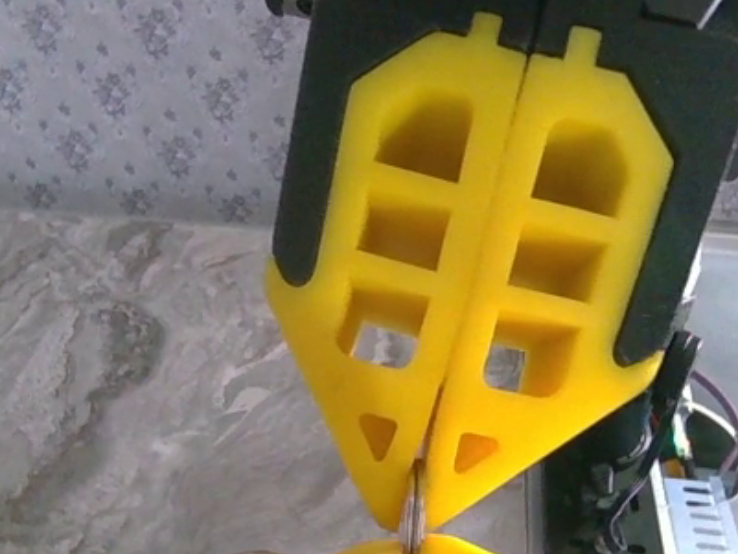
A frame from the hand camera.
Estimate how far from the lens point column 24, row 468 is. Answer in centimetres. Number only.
48.4
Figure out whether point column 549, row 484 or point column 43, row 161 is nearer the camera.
point column 549, row 484
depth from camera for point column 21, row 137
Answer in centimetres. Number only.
80.5
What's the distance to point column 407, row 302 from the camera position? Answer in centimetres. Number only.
9.3
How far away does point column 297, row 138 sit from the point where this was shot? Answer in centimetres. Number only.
9.0
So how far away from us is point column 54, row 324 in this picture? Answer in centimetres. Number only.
60.7
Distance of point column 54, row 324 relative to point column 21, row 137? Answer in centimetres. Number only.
30.0
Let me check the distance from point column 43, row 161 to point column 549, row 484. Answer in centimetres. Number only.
65.4
